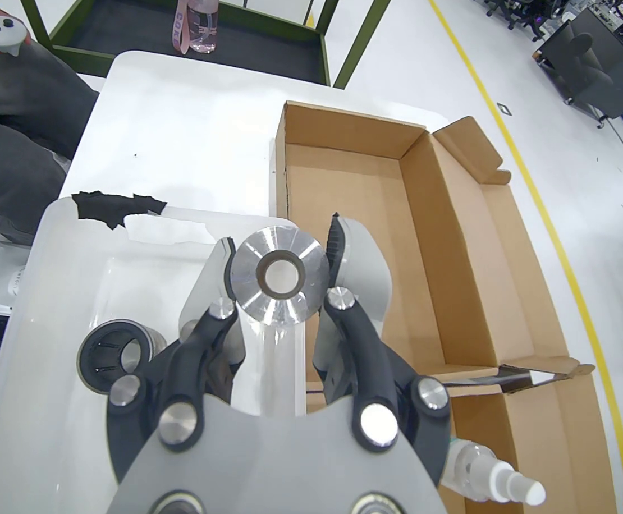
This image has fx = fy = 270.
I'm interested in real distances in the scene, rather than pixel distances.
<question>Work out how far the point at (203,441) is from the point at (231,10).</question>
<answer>99.6cm</answer>
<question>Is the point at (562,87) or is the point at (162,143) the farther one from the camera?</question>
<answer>the point at (562,87)</answer>
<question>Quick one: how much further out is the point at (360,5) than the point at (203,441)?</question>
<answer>181.1cm</answer>
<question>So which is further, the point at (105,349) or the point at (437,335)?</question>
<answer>the point at (437,335)</answer>
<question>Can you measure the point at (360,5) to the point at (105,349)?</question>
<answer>265.5cm</answer>
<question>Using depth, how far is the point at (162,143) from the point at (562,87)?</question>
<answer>384.4cm</answer>
